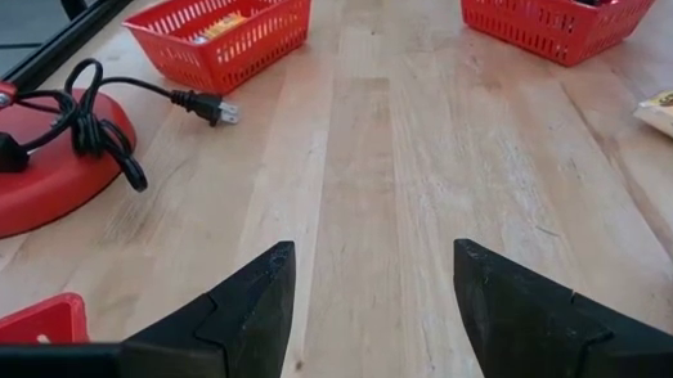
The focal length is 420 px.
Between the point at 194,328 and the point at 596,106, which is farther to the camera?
the point at 596,106

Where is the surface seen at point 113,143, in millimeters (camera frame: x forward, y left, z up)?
(275, 149, 31)

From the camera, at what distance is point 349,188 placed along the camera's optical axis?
0.28 m

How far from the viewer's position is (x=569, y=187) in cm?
26.6

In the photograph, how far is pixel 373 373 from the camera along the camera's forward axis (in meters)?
0.19

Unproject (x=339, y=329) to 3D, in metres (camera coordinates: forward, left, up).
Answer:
(0.210, -0.001, -0.070)

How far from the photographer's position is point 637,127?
0.30m

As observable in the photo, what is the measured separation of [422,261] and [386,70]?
0.709 ft

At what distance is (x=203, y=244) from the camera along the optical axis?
0.26 meters

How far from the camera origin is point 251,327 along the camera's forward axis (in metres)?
0.07

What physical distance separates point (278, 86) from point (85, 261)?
8.47 inches

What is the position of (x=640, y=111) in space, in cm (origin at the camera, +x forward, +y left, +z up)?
(28.7, -21.0, 5.4)

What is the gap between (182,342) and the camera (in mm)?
58

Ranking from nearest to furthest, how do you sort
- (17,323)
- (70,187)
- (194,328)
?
(194,328) < (17,323) < (70,187)

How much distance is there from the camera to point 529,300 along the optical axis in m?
0.07

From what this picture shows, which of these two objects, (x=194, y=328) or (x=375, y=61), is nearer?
(x=194, y=328)

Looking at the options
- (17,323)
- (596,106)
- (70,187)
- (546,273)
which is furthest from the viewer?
(596,106)

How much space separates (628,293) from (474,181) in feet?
0.34

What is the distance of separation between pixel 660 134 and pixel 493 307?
29.5 centimetres

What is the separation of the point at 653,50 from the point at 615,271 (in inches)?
10.65

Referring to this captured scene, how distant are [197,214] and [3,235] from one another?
0.13 m

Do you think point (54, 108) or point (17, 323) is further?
point (54, 108)

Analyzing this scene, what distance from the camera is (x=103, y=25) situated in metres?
0.52
